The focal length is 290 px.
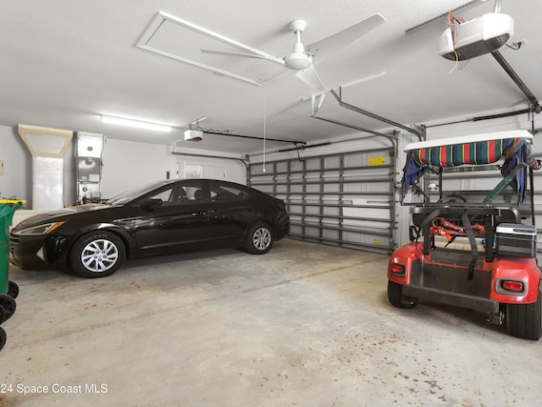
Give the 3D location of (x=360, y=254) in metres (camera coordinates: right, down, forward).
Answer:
(1.74, 0.99, 5.49)

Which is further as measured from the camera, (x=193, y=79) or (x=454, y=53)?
(x=193, y=79)

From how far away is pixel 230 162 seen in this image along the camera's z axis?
8.91 meters

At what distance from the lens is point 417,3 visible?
1.99 meters

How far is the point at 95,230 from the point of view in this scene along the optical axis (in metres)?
3.79

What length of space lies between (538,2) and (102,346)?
155 inches

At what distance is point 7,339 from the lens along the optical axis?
7.23ft

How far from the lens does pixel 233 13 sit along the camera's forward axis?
7.18 feet

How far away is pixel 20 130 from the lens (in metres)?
5.64

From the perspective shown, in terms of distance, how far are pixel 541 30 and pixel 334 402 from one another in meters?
3.19

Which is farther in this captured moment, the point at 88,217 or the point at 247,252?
the point at 247,252

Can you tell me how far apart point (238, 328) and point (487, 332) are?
6.67ft

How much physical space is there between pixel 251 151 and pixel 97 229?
5.49 metres

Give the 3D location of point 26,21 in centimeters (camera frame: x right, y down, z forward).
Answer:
(-191, -143, 234)

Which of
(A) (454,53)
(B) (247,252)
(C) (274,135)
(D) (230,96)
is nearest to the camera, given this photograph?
(A) (454,53)

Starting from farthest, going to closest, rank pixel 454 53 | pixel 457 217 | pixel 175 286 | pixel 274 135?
pixel 274 135 > pixel 175 286 > pixel 457 217 > pixel 454 53

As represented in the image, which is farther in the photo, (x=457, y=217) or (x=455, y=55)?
(x=457, y=217)

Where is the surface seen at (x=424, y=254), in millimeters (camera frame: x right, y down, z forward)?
(1506, 504, 2760)

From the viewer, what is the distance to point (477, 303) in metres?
2.13

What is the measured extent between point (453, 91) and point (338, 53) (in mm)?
1957

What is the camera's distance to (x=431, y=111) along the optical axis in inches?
176

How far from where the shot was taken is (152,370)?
1828 mm

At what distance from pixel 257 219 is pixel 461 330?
353 cm
